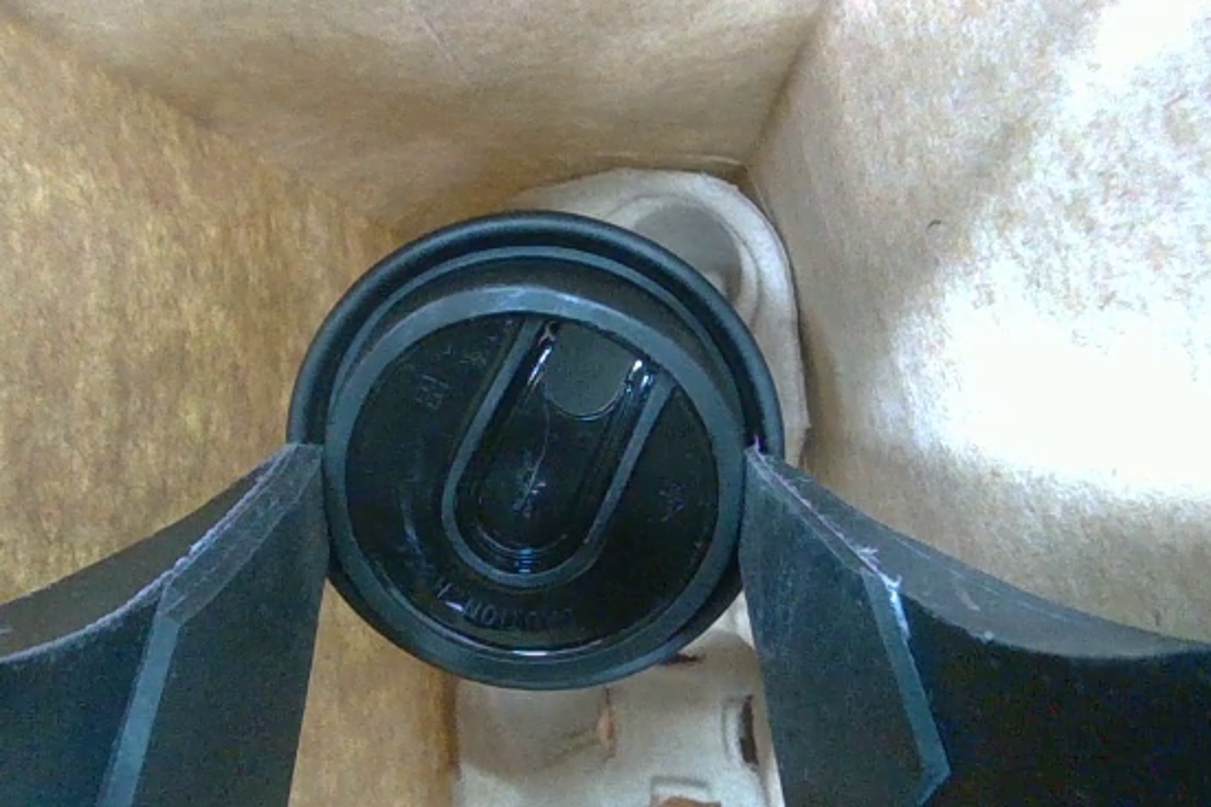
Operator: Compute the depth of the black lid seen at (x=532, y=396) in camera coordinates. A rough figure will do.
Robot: 6 in.
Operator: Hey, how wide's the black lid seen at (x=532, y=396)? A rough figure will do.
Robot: 3 in.
